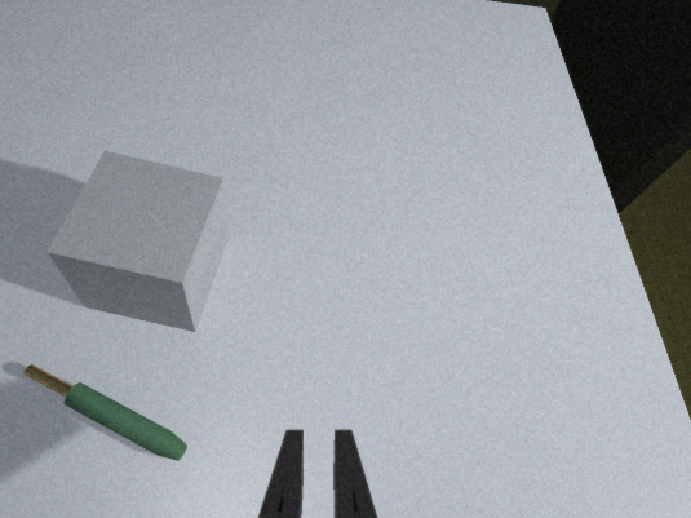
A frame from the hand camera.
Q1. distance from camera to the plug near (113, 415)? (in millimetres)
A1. I'd say 164 millimetres.

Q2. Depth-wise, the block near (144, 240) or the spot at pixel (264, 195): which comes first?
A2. Pretty sure it's the block near (144, 240).

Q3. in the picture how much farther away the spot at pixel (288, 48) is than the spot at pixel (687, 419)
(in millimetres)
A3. I'd say 68 millimetres.

